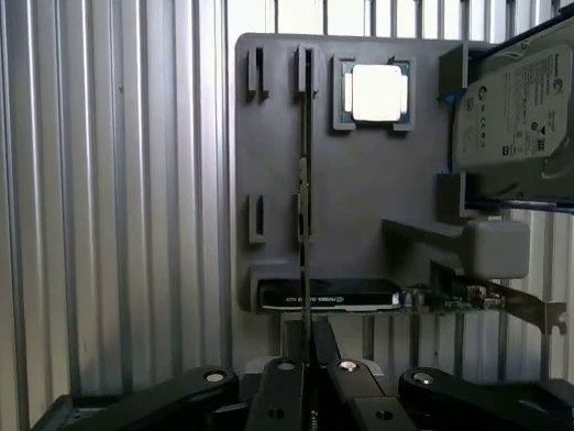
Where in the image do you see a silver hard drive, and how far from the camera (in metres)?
(538, 111), 0.255 metres

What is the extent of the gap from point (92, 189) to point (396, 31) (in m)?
0.273

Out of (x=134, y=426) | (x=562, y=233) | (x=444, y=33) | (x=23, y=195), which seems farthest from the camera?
(x=562, y=233)

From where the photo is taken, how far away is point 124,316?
13.33 inches

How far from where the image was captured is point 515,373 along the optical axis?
0.386 meters

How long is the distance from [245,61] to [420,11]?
15.2 centimetres

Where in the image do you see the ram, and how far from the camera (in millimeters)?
(304,176), 333 millimeters

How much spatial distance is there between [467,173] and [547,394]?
7.67 inches

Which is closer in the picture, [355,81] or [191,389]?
[191,389]

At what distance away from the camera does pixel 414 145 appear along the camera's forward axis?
1.151 feet

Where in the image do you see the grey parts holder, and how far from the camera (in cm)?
[362,199], 34.8 cm

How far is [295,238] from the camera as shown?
0.343 metres

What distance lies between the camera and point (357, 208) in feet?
1.143

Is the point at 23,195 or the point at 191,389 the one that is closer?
the point at 191,389

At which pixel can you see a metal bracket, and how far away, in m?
(530, 308), 0.256 m

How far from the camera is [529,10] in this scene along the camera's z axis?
36.4cm

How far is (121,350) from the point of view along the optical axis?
34.0cm

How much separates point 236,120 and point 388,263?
167 millimetres

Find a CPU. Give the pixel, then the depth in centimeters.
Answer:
[377,92], 32.9 centimeters

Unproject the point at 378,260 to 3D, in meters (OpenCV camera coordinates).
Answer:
(0.074, 0.036, 0.354)

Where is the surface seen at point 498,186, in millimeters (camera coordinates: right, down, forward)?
(142, -19, 293)

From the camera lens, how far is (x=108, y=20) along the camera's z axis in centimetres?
32.3
